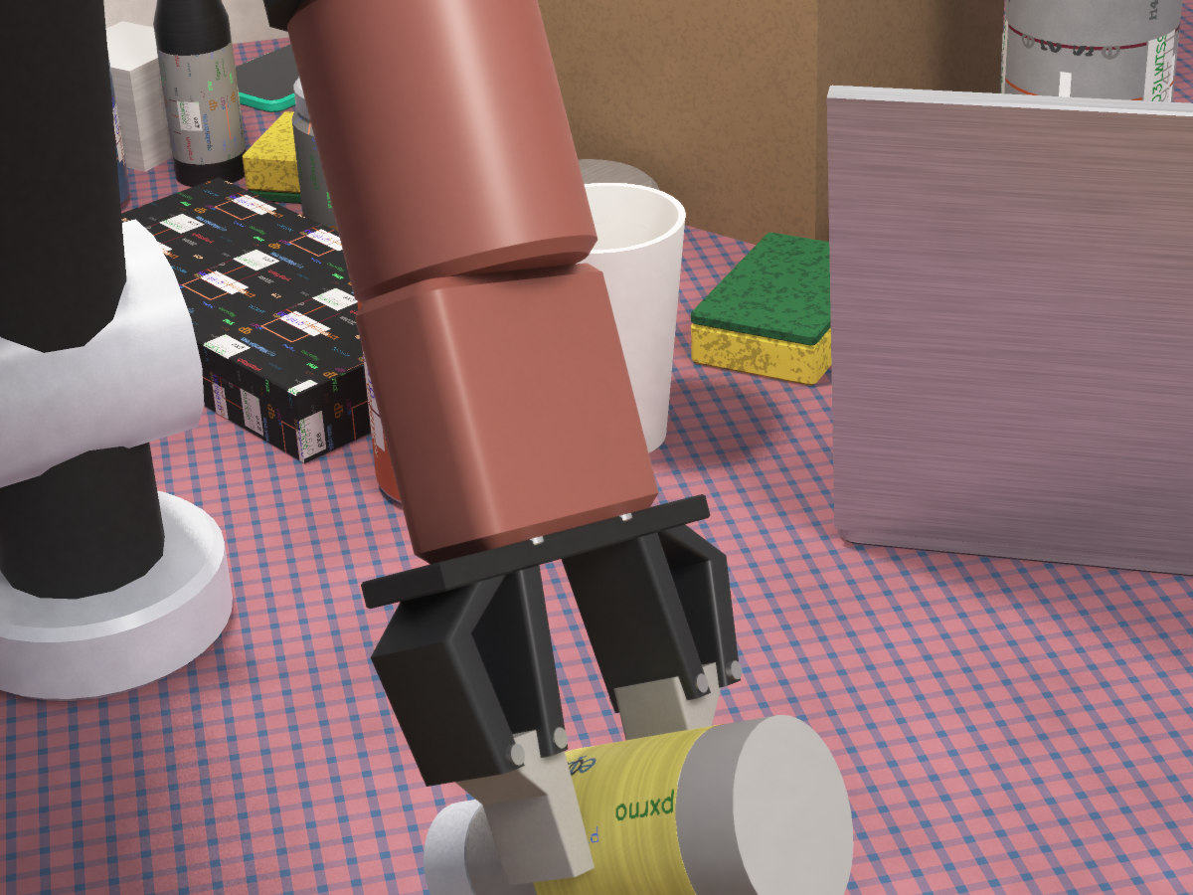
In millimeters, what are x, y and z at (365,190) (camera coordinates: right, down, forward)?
(-51, -57, 490)

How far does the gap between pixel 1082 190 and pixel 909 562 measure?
7.71 inches

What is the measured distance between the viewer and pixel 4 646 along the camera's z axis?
0.863 metres

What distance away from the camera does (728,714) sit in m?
0.851

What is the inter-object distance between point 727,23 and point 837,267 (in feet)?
1.110

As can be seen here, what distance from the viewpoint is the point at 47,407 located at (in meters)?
0.818

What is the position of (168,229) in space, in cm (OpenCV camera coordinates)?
(-22.5, -11.5, 116.9)

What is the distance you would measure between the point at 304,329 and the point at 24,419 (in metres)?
0.261

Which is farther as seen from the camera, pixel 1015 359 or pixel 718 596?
pixel 1015 359

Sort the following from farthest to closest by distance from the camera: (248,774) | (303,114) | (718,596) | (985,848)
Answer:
(303,114) → (248,774) → (985,848) → (718,596)

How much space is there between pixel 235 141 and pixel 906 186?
0.585 metres

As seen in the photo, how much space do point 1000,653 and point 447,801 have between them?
22.8 cm

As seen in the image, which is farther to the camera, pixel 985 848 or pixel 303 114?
pixel 303 114

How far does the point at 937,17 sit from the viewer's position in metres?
1.222

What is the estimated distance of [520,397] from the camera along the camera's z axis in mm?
492

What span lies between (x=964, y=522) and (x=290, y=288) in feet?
1.207

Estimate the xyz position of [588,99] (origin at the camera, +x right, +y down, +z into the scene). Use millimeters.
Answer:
(-5, -193, 1240)

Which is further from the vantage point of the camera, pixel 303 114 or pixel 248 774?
pixel 303 114

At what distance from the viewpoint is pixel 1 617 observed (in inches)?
34.07

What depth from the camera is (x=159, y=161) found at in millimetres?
1340

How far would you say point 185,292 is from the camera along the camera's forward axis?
3.615 ft

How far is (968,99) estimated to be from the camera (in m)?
0.797

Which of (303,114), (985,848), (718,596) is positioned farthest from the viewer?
(303,114)
